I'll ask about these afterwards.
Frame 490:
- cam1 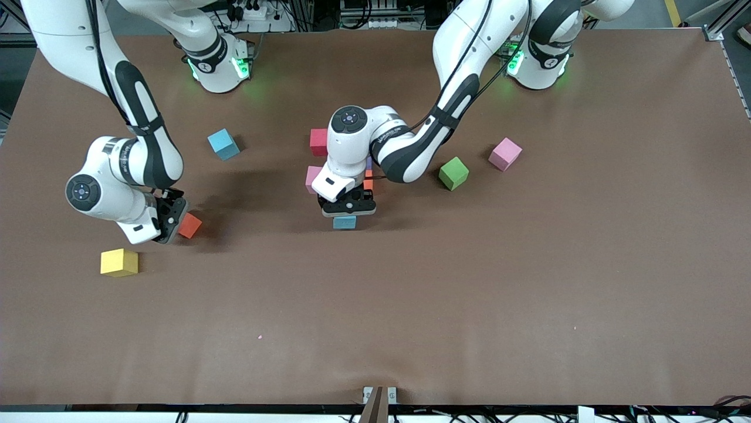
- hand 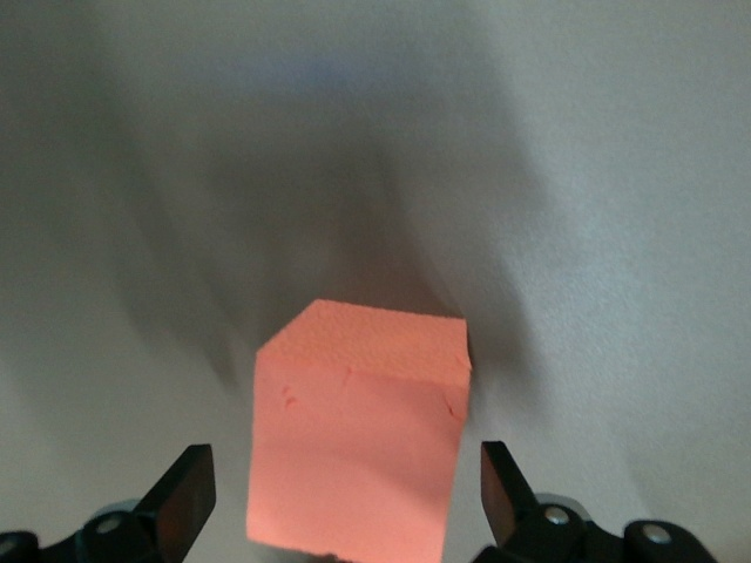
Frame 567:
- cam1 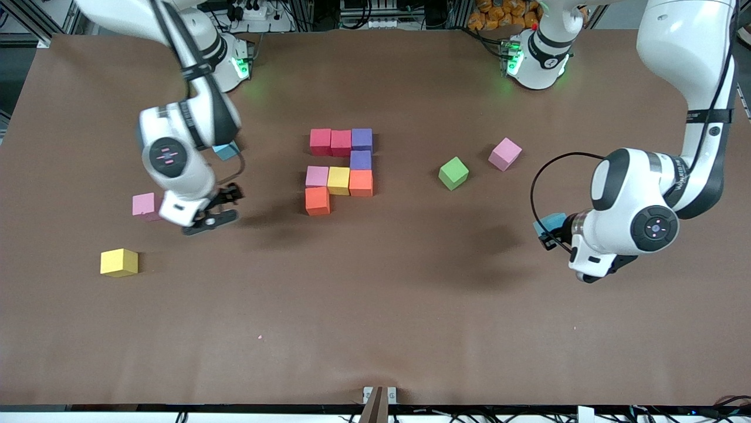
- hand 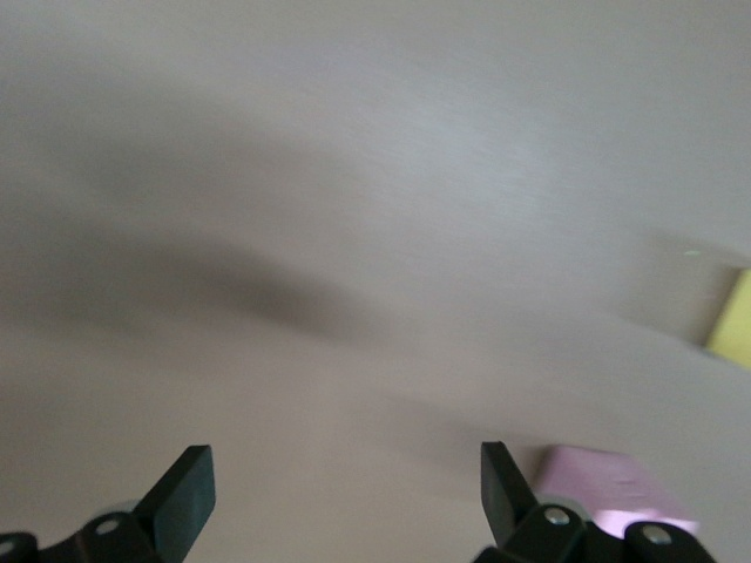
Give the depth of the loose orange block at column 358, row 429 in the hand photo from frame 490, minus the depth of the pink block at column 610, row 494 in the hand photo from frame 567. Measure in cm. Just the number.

-16.3

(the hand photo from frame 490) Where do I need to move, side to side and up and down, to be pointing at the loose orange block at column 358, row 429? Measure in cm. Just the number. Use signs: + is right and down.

[0.5, -2.7]

